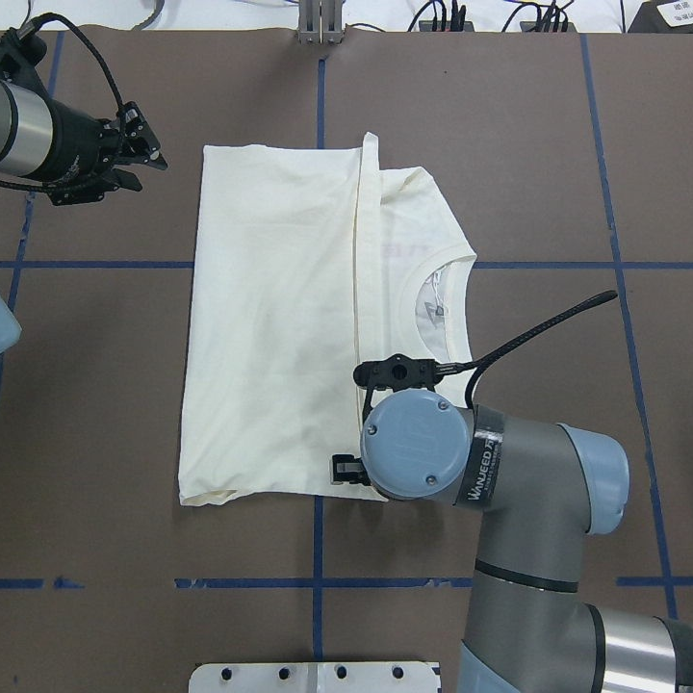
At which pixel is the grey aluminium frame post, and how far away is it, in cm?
(320, 21), 99.1 cm
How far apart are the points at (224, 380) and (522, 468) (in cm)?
43.3
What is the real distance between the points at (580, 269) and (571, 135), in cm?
22.2
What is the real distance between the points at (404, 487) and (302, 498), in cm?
34.0
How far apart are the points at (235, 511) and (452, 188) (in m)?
0.524
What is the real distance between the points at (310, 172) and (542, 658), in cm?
68.8
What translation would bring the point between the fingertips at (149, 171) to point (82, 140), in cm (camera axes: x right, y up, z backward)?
-1.8, -1.1, 15.5
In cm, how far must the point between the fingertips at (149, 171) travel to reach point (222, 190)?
17.0
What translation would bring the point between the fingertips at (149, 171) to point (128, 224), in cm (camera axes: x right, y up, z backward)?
-7.3, -3.2, -15.8
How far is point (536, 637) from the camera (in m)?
0.466
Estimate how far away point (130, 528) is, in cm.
77.5
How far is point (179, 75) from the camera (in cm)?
101.6
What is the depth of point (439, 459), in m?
0.469
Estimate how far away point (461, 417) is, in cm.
47.8
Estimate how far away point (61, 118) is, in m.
0.593
